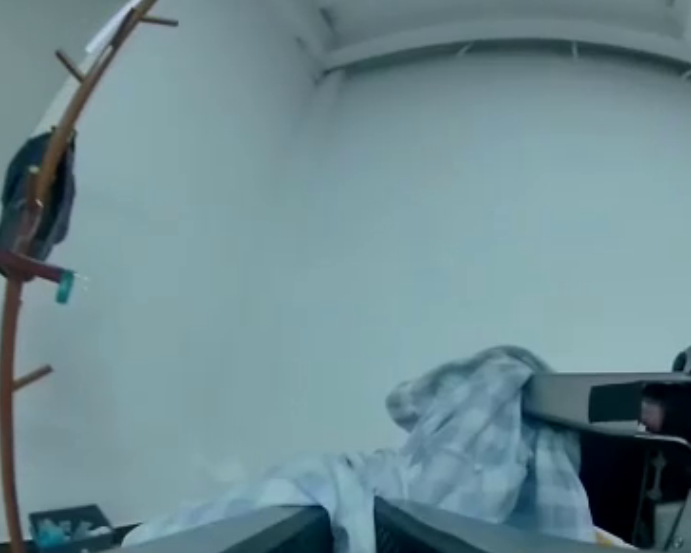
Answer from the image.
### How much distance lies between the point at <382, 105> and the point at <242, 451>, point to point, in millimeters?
~1833 mm.

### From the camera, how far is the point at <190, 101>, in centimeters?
~110.6 cm.

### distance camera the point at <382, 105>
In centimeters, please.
~150.2 cm.

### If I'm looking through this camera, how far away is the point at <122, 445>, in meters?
~0.802 m.

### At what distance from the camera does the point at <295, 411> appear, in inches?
~39.6 in.

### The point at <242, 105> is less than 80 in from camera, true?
Yes.

